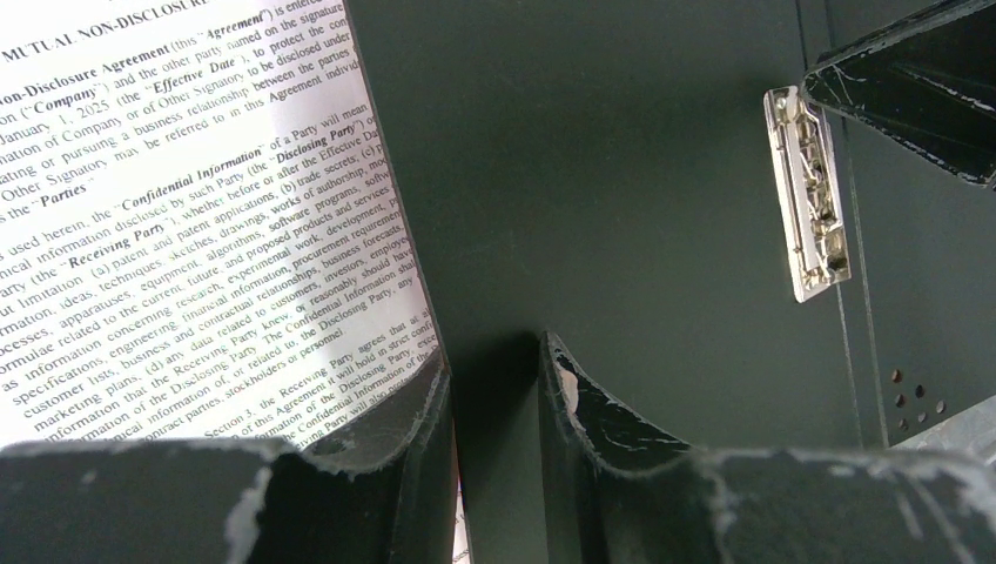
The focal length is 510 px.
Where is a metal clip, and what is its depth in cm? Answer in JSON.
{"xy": [796, 120], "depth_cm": 22.6}
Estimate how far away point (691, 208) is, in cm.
20.3
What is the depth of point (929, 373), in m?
0.28
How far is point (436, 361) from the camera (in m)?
0.12
